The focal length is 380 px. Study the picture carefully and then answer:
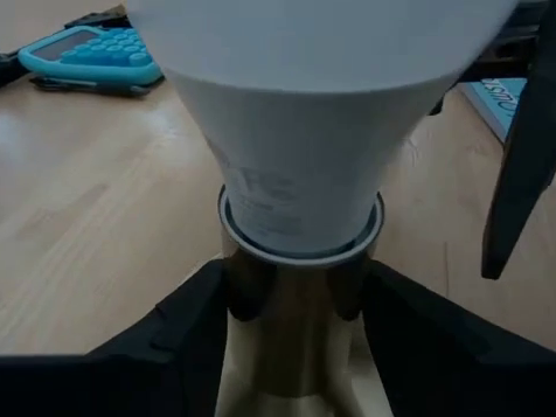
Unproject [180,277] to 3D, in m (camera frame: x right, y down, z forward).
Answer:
(-0.046, 0.032, 0.174)

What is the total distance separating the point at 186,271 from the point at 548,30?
157 mm

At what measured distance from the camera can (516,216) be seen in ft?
0.328

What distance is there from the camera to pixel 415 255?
18.3cm

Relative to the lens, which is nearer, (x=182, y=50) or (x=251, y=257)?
(x=182, y=50)

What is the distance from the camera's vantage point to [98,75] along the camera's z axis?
338 mm

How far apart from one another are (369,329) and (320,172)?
5.4 centimetres

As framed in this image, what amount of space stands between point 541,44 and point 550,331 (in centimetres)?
10.7

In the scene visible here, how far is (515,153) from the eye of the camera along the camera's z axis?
4.02 inches

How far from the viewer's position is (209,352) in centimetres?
7.7

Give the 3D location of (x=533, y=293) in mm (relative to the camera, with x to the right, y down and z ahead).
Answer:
(108, 36, 163)

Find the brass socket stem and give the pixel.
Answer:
(292, 308)

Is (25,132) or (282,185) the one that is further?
(25,132)

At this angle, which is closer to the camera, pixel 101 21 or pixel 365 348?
pixel 365 348

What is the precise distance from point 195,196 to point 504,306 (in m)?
0.162

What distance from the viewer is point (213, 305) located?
0.079 meters

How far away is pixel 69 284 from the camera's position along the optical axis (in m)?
0.171

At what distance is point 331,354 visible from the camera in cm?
10.8
